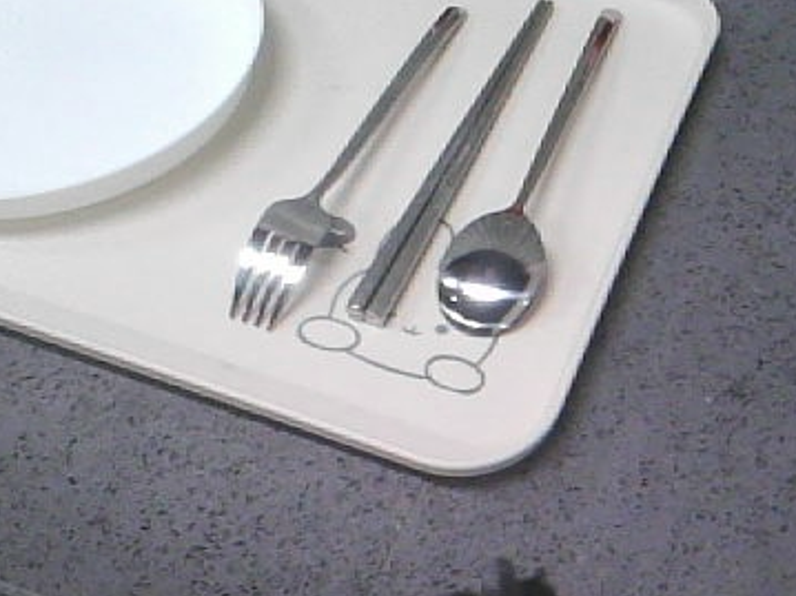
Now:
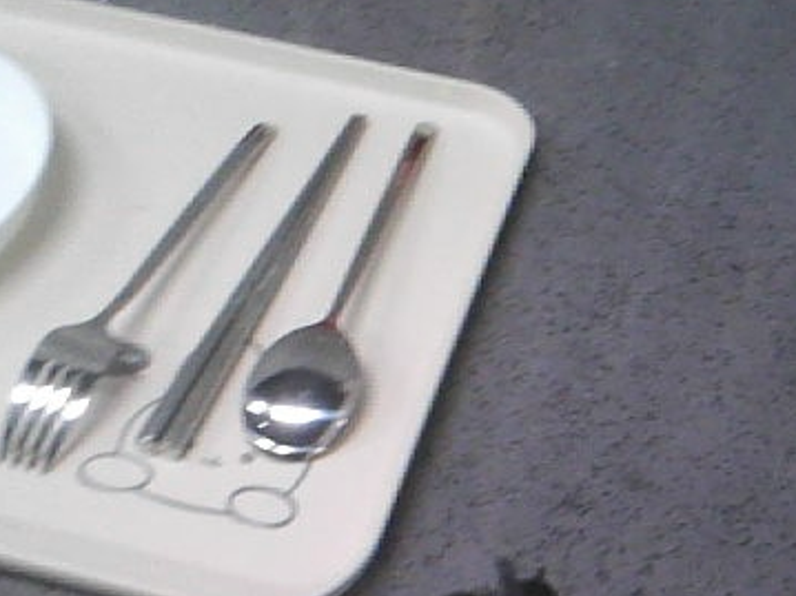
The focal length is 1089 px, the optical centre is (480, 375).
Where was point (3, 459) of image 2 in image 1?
[234, 315]
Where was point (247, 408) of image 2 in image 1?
[441, 284]
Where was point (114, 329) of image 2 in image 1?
[324, 204]
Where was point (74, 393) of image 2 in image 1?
[292, 261]
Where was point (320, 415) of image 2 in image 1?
[506, 295]
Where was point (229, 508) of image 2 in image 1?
[426, 373]
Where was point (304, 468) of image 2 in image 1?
[492, 342]
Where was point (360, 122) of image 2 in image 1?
[547, 8]
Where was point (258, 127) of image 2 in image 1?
[450, 10]
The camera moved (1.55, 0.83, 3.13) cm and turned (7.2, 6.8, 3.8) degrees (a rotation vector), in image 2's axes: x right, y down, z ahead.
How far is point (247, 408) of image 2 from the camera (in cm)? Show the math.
In image 1: (441, 284)
Lens distortion: small
With the camera's turn undone = (441, 284) rotated by (-7.2, -6.8, -3.8) degrees = (309, 428)
Shift in x = 309 - 247 = 62 px
Pixels from centre = 309 - 480 = -171 px
Depth = (focal length × move right - pixels from centre × move ahead) / shift = (1089 × 1.55 - (-171) × 3.13) / 62 = (1687.95 - (-535.23)) / 62 = 2223.18 / 62 = 35.9 cm
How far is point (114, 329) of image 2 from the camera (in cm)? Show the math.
In image 1: (324, 204)
Lens distortion: small
With the camera's turn undone = (324, 204) rotated by (-7.2, -6.8, -3.8) degrees = (185, 355)
Shift in x = 185 - 114 = 71 px
Pixels from centre = 185 - 480 = -295 px
Depth = (focal length × move right - pixels from centre × move ahead) / shift = (1089 × 1.55 - (-295) × 3.13) / 71 = (1687.95 - (-923.35)) / 71 = 2611.3 / 71 = 36.8 cm
